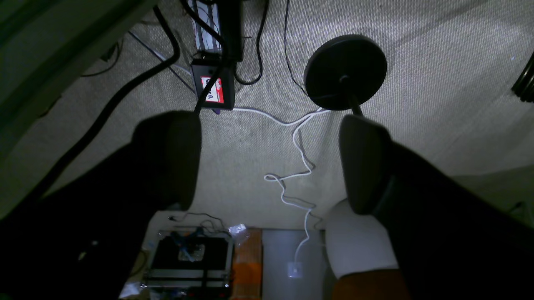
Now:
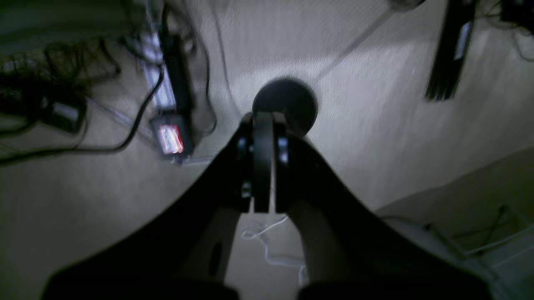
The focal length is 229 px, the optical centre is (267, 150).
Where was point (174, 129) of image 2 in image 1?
[217, 80]
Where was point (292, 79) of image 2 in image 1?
[366, 39]
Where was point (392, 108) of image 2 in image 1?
[470, 93]
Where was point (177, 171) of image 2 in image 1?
[211, 115]
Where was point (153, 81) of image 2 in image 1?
[200, 17]
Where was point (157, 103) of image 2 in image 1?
[200, 43]
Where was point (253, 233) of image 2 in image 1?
[275, 177]
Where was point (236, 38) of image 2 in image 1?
out of view
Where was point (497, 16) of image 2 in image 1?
out of view
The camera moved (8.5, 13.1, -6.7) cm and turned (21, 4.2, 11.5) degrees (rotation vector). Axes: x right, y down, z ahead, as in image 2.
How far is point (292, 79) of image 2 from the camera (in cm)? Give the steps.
In image 1: (366, 39)
Lens distortion: small
Without the rotation = (366, 39) rotated by (-21, -4.2, -11.5) degrees = (324, 118)
Parallax in y = 118 - 79 = 39 px
Pixels from centre = 118 - 150 = -32 px
Depth = (focal length × move down - pixels from centre × move ahead) / parallax = (229 × 13.1 - (-32) × (-6.7)) / 39 = (2999.9 - 214.4) / 39 = 2785.5 / 39 = 71.4 cm
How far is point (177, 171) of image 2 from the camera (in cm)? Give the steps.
In image 1: (211, 115)
Lens distortion: small
Without the rotation = (211, 115) rotated by (-21, -4.2, -11.5) degrees = (194, 214)
Parallax in y = 214 - 171 = 43 px
Pixels from centre = 214 - 150 = 64 px
Depth = (focal length × move down - pixels from centre × move ahead) / parallax = (229 × 13.1 - 64 × (-6.7)) / 43 = (2999.9 - (-428.8)) / 43 = 3428.7 / 43 = 79.7 cm
